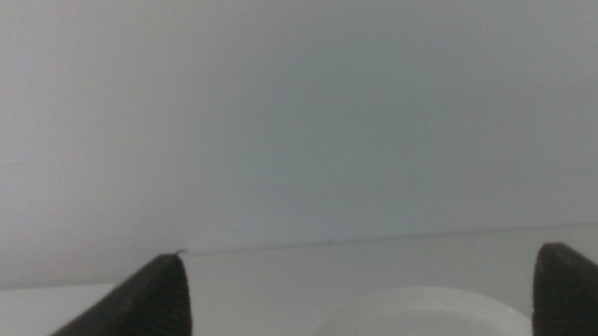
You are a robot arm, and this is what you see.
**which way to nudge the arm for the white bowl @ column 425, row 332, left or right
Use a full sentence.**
The white bowl @ column 425, row 332 lies to the gripper's right.

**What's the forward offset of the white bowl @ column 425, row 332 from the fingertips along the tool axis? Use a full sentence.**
Looking down the gripper's axis, the fingertips are behind the white bowl @ column 425, row 332 by 280 millimetres.

